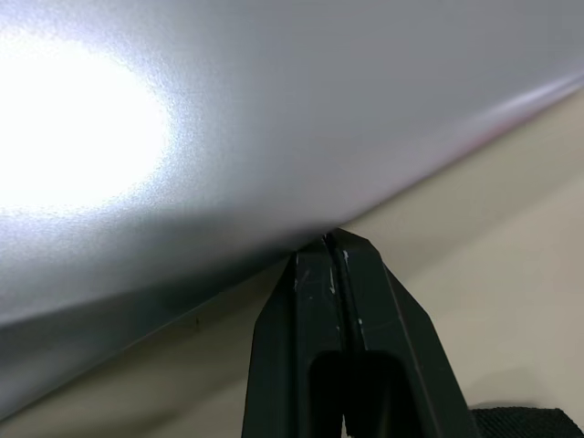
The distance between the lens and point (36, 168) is 68 millimeters.
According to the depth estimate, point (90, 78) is 70 millimeters from the camera.
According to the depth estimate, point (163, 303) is 76 millimeters from the camera.
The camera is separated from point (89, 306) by 72 millimeters.
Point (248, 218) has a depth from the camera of 78 millimeters.
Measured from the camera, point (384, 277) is 69 millimeters away.
